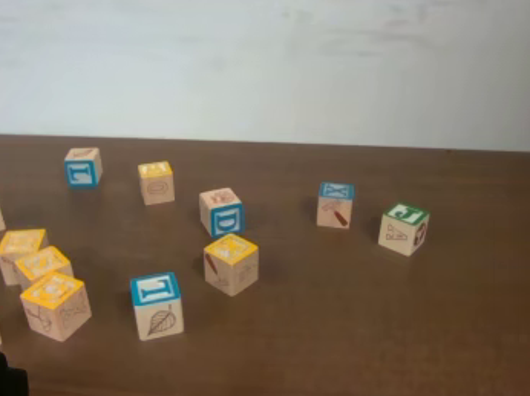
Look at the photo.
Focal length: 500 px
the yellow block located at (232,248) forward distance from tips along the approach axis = 10.0 in
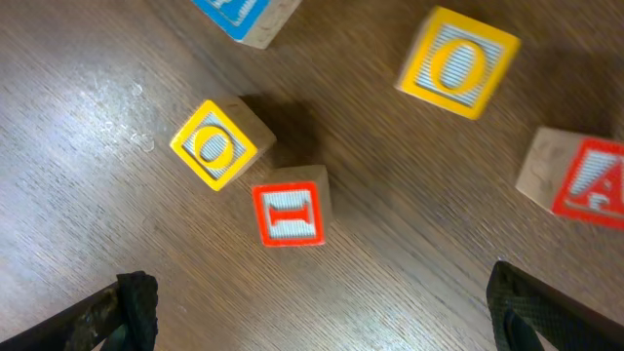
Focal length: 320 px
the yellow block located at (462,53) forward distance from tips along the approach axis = 1.9 in
